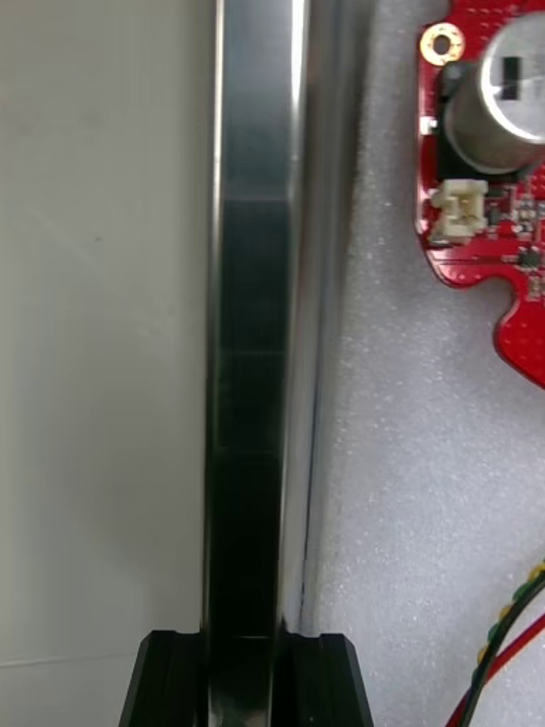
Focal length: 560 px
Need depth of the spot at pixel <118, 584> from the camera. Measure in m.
~0.124 metres.

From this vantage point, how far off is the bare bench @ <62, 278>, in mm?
~114 millimetres.

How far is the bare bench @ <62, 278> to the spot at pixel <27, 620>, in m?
~0.077 metres.

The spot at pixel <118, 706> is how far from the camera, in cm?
~13.0 centimetres.

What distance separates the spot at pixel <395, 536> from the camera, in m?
~0.123 metres.

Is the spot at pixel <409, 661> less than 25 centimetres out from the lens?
Yes.

